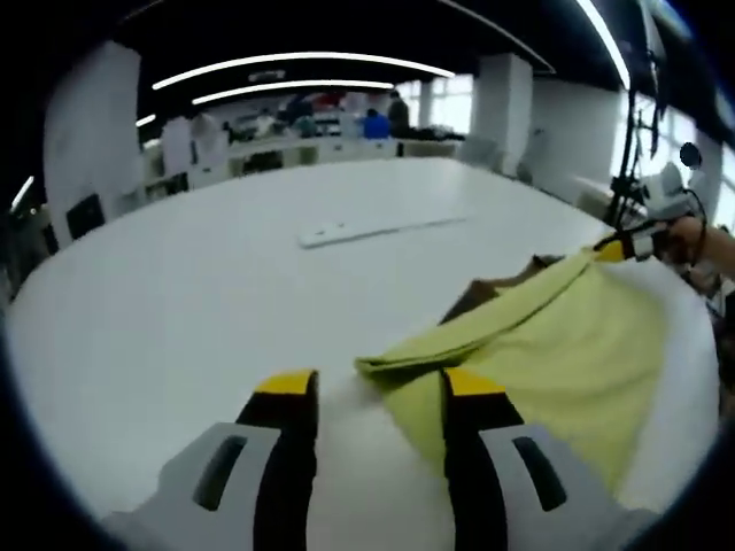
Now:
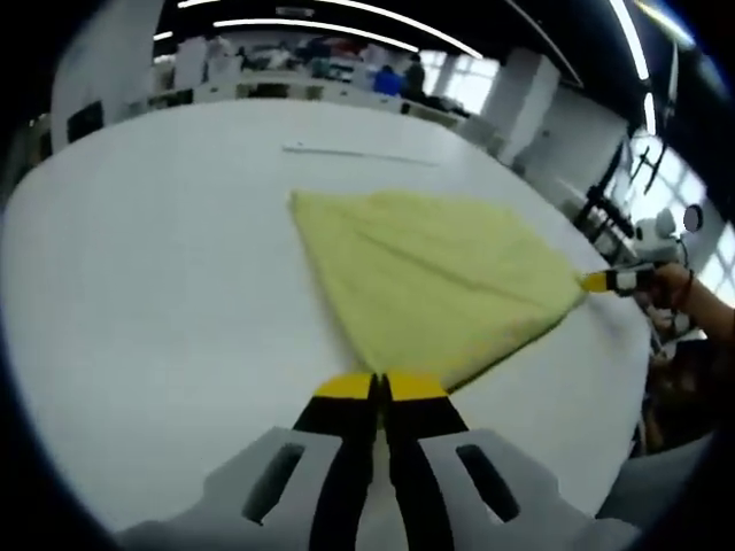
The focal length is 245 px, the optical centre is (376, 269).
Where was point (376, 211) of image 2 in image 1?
[461, 336]
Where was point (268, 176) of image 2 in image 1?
[289, 298]
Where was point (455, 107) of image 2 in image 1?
[447, 133]
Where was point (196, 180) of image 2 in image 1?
[197, 318]
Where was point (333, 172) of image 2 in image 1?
[374, 271]
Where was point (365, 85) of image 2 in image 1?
[355, 134]
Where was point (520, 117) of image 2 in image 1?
[509, 124]
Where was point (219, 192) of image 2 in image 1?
[231, 340]
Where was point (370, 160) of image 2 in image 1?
[407, 234]
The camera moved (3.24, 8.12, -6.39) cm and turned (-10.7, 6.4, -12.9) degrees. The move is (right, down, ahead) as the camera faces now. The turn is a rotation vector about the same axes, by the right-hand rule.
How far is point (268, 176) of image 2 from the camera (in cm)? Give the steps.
Same point in image 1: (289, 298)
Lens distortion: too large to triangulate
Estimated depth ≈ 25.9 cm
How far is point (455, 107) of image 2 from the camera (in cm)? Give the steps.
Same point in image 1: (447, 133)
Lens distortion: too large to triangulate
Estimated depth ≈ 336.9 cm
